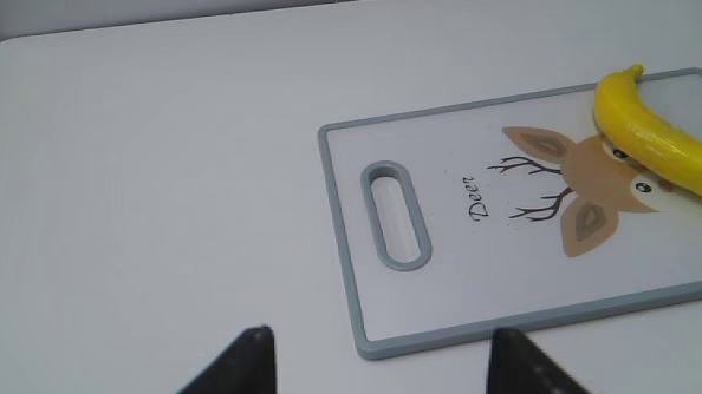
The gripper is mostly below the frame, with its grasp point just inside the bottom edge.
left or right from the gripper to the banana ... right
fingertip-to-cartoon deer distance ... 393 millimeters
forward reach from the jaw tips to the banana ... 331 millimeters
